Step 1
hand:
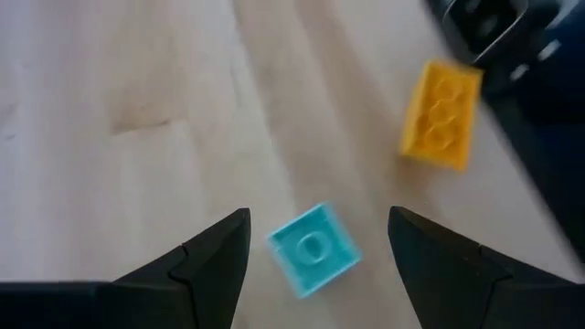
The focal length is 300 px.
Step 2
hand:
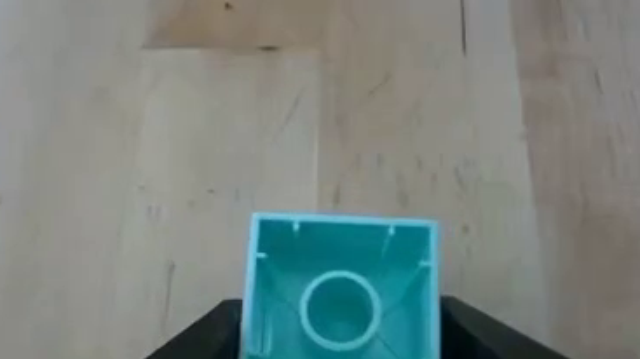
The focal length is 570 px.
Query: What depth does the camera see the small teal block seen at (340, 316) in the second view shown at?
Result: 96 millimeters
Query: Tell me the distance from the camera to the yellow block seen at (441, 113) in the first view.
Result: 165 millimeters
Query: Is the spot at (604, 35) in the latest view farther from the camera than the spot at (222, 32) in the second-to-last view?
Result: No
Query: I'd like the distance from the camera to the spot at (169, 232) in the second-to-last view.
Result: 155 millimeters
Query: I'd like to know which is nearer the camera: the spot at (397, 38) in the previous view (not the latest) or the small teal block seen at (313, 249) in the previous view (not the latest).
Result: The small teal block seen at (313, 249) in the previous view (not the latest)
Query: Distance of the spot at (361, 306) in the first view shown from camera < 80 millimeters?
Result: No
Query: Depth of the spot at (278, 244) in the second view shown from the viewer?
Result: 98 millimeters
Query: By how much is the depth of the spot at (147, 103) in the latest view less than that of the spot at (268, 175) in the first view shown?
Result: 36 millimeters
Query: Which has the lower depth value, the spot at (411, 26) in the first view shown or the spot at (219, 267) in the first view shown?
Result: The spot at (219, 267) in the first view shown
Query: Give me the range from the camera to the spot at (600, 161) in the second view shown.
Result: 127 millimeters
